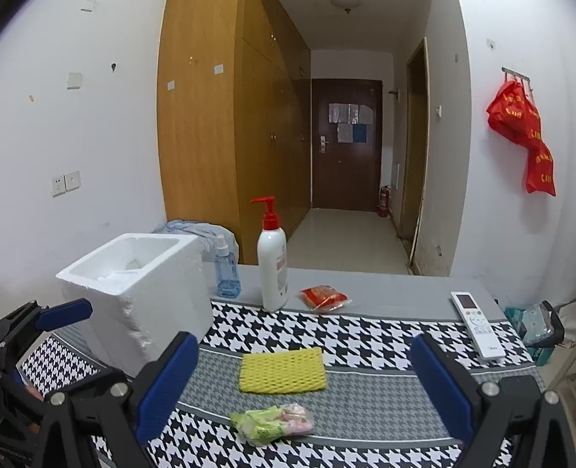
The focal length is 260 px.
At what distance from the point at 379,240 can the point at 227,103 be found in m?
2.12

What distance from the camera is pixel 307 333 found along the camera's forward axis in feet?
1.28

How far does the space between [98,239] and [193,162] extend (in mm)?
745

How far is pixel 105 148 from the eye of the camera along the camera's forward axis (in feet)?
3.61

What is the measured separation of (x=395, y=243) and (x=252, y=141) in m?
1.85

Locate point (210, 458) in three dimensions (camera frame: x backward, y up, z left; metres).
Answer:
(-0.189, -0.237, 0.090)

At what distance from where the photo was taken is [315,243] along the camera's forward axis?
270.5 cm

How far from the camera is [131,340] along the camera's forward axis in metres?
0.24

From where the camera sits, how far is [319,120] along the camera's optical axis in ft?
11.67

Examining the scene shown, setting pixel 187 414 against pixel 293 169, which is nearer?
pixel 187 414

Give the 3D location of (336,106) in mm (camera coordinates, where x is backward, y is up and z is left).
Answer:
(-3424, 1887, -682)

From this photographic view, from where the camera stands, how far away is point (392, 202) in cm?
329.1

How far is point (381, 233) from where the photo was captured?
2.94m

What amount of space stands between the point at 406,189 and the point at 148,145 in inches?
97.21

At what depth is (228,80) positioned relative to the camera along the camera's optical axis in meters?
1.28

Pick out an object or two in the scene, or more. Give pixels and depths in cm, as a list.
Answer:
- white remote (475, 323): 33.5 cm
- white pump bottle (272, 264): 42.0 cm
- red packet (324, 298): 44.2 cm
- white foam box (135, 293): 24.4 cm
- small blue spray bottle (225, 268): 48.3 cm

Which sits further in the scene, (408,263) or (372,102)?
(372,102)
